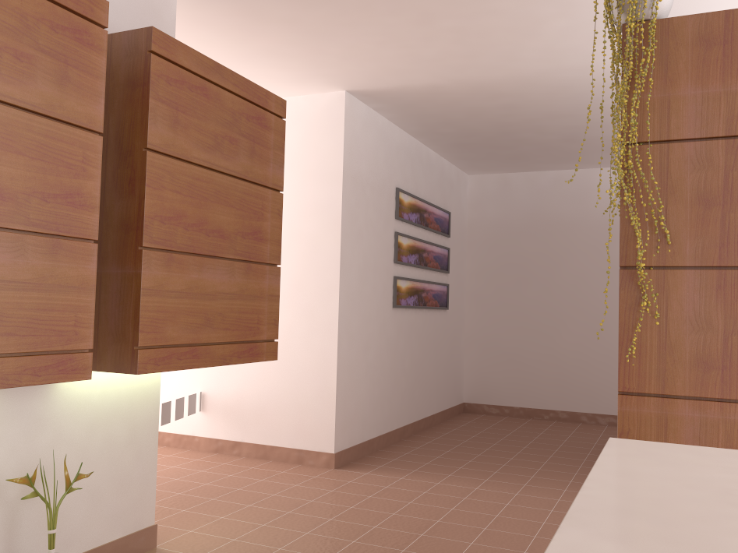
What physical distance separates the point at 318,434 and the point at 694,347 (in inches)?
114

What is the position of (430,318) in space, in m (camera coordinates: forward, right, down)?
(6.24, 0.56, 0.38)

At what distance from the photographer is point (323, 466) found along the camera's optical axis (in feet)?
14.8

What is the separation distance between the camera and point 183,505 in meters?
3.58

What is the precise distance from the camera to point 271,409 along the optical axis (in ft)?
15.4

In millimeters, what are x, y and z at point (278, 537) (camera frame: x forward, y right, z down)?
(3128, -410, 1182)

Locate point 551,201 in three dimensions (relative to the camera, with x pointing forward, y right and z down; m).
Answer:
(6.98, 1.84, -0.76)

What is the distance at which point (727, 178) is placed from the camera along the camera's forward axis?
2.11 metres

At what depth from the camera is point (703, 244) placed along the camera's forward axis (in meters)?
2.13

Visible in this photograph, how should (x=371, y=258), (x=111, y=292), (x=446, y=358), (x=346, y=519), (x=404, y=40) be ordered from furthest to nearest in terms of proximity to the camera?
(x=446, y=358), (x=371, y=258), (x=404, y=40), (x=346, y=519), (x=111, y=292)

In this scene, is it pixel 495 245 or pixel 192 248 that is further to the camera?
pixel 495 245

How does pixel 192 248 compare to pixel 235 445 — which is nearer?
pixel 192 248

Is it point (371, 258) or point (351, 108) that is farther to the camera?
point (371, 258)

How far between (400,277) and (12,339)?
3.84m

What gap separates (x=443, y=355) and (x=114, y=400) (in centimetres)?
425

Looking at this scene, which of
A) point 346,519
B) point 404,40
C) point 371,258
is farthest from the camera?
point 371,258

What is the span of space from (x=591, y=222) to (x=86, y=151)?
5.60 metres

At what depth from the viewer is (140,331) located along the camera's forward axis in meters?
2.34

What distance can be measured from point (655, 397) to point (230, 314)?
1.61 meters

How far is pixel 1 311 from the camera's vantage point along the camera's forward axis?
1.86m

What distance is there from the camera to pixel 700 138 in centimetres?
216

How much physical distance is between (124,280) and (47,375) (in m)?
0.48

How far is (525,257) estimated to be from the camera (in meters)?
7.06
